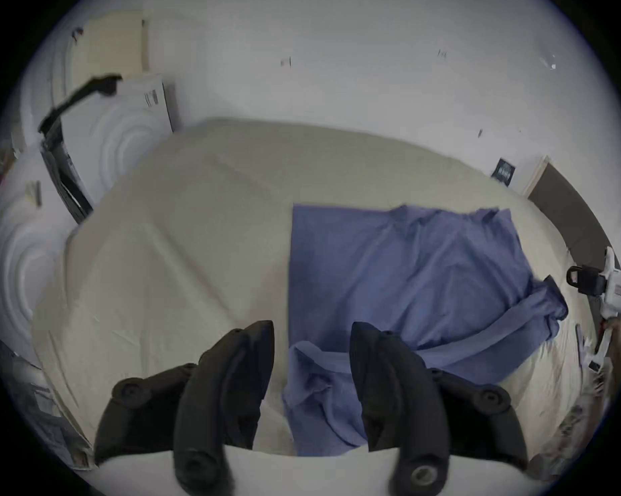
- extra camera distance the spot at pixel (173,136) compared to the spot at pixel (361,177) (millimeters): 143
- the spot at pixel (217,281) camera distance (millimeters): 230
- viewer distance to the spot at pixel (343,382) (millimeters): 160
- depth of the spot at pixel (358,149) (millimeters): 551
- measured depth of the spot at pixel (200,175) (millimeters): 379
- 3D dist the spot at pixel (358,149) to the spot at pixel (361,177) (millimeters): 200
- line length the spot at pixel (217,281) to the spot at pixel (343,382) (millimeters): 195
- measured depth of the spot at pixel (333,117) (millimeters): 710
